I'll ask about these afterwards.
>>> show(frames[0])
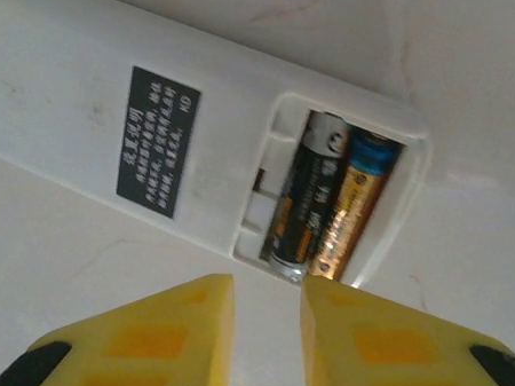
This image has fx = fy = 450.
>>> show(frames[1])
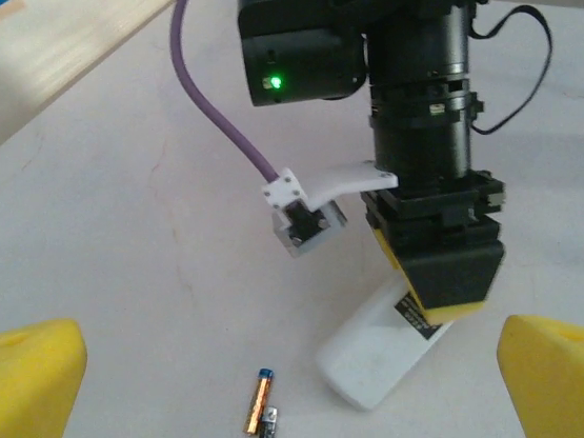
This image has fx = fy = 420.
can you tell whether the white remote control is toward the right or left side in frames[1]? Right
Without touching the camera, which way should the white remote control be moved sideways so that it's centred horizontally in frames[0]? Right
